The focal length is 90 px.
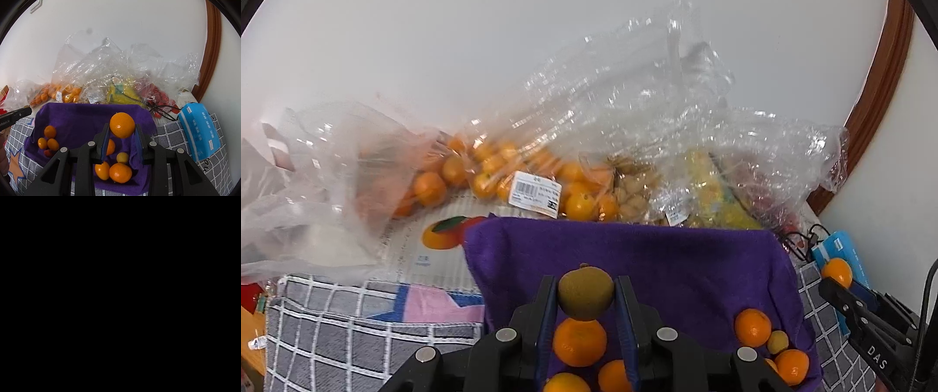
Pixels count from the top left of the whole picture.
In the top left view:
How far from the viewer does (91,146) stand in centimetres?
7.2

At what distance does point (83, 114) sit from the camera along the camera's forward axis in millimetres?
266

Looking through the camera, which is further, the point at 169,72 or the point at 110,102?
the point at 169,72

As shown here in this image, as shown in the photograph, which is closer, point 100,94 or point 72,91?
point 100,94

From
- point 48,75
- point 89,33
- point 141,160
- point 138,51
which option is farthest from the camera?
point 48,75

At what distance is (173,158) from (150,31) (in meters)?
0.356

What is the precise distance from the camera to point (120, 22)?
0.748 feet

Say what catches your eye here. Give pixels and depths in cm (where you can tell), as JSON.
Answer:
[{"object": "large orange", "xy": [122, 127], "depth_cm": 10.4}, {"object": "whole blue tissue pack", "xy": [200, 131]}, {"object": "small yellow fruit", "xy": [122, 157], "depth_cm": 16.5}]

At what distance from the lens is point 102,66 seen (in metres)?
0.267

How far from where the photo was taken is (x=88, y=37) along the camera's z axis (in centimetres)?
25.8

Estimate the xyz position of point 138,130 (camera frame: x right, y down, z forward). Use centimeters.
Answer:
(1.8, 3.1, 9.9)

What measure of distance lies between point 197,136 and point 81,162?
0.234 metres

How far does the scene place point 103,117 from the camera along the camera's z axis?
0.260 meters

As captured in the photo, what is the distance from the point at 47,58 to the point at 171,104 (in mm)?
543

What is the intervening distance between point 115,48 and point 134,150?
12.15 inches

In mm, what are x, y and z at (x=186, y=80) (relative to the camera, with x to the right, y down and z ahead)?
(234, -82, 271)

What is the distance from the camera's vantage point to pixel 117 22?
22.8cm

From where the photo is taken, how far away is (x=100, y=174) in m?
0.138
